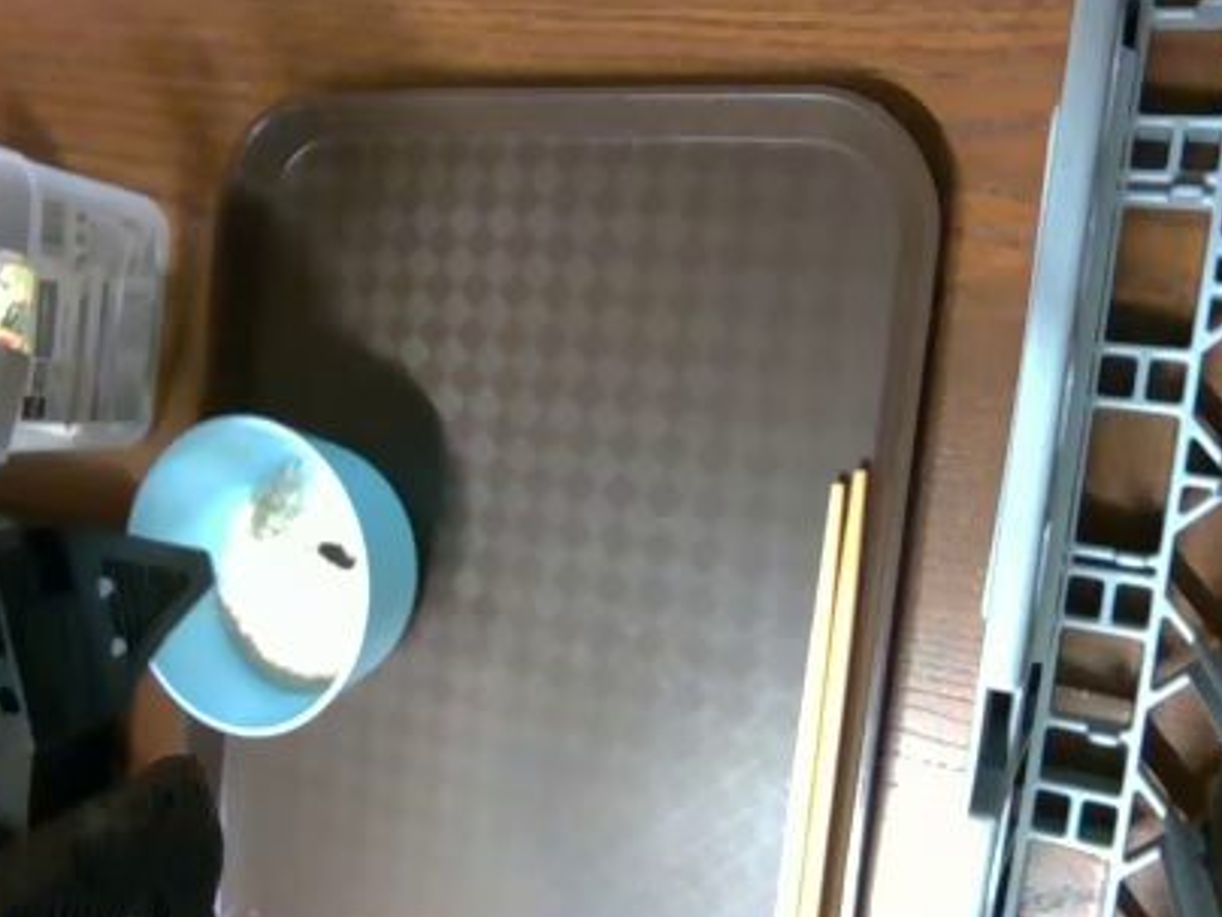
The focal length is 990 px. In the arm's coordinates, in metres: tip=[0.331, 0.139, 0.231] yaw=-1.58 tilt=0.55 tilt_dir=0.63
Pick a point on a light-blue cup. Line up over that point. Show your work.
Light-blue cup: at (222, 461)
Where the gripper would land: (976, 587)
Error right in the picture: about -0.287 m
Error up in the picture: about 0.041 m
Picture right, in the arm's axes = (cos(yaw), sin(yaw)) = (cos(-1.58), sin(-1.58)) = (-0.009, -1.000)
Picture up, in the arm's axes = (-sin(yaw), cos(yaw)) = (1.000, -0.009)
Move = error right * picture right + error up * picture up = -0.287 * (-0.009, -1.000) + 0.041 * (1.000, -0.009) = (0.044, 0.287) m
Target = tip + move = (0.331, 0.139) + (0.044, 0.287) = (0.375, 0.426) m
Distance to move = sqrt(0.044^2 + 0.287^2) = 0.290 m
Lined up already (within 0.02 m)? 0.290 >= 0.02, so no
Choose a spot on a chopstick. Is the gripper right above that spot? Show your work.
Chopstick: at (806, 903)
Where the gripper would land: (976, 587)
Error right in the picture: about -0.057 m
Error up in the picture: about -0.112 m
Picture right, in the arm's axes = (cos(yaw), sin(yaw)) = (cos(-1.58), sin(-1.58)) = (-0.009, -1.000)
Picture up, in the arm's axes = (-sin(yaw), cos(yaw)) = (1.000, -0.009)
Move = error right * picture right + error up * picture up = -0.057 * (-0.009, -1.000) + (-0.112) * (1.000, -0.009) = (-0.111, 0.058) m
Target = tip + move = (0.331, 0.139) + (-0.111, 0.058) = (0.220, 0.197) m
Distance to move = sqrt((-0.111)^2 + 0.058^2) = 0.125 m
Lined up (within 0.02 m)? 0.125 >= 0.02, so no
